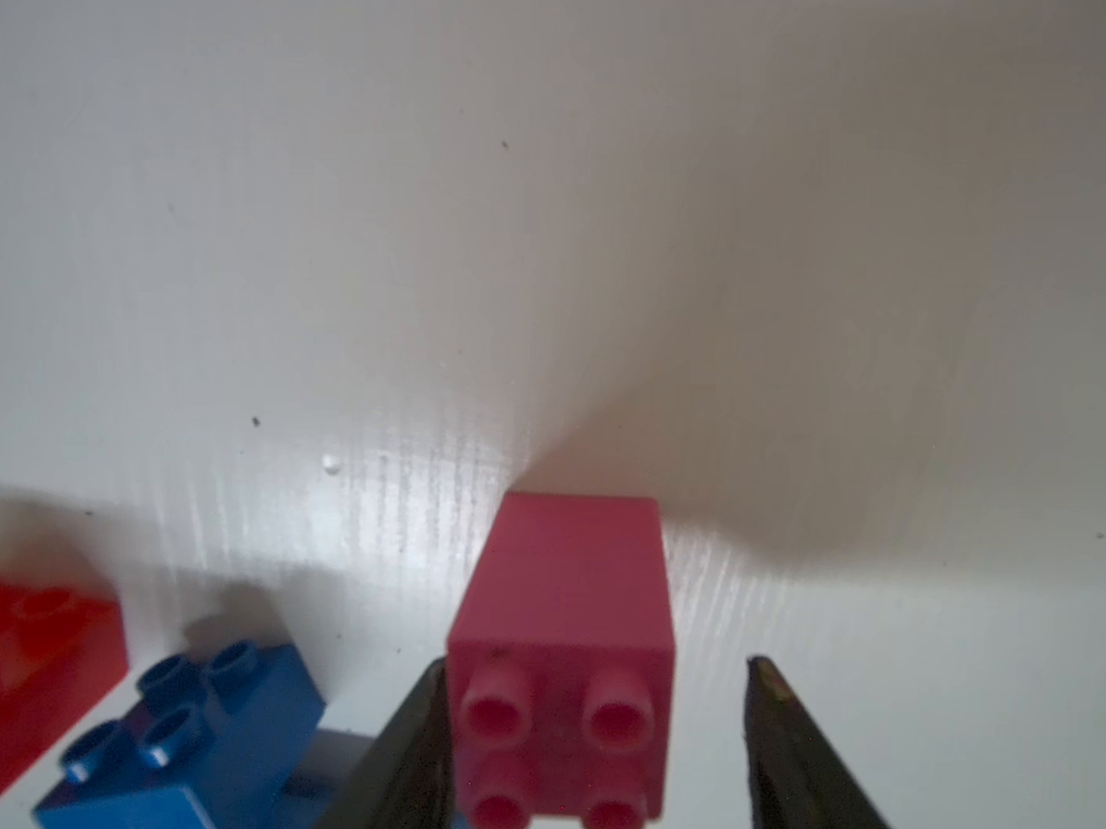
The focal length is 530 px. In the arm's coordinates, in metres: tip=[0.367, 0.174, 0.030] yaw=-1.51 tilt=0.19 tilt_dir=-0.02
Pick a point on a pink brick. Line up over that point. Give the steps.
Pink brick: at (564, 578)
Going straight down, the gripper lands at: (602, 697)
Gap right in the image ≈ -0.006 m
Gap up in the image ≈ 0.026 m
Image right, in the arm's axes = (cos(yaw), sin(yaw)) = (cos(-1.51), sin(-1.51)) = (0.061, -0.998)
Image up, in the arm's axes = (-sin(yaw), cos(yaw)) = (0.998, 0.061)
Move = gap right · image right + gap up · image up = -0.006 · (0.061, -0.998) + 0.026 · (0.998, 0.061) = (0.026, 0.008) m
Goal = tip + move = (0.367, 0.174) + (0.026, 0.008) = (0.393, 0.182) m
Length of the move = √(0.026² + 0.008²) = 0.027 m
Already lined up (within 0.02 m)? 0.027 ≥ 0.02, so no
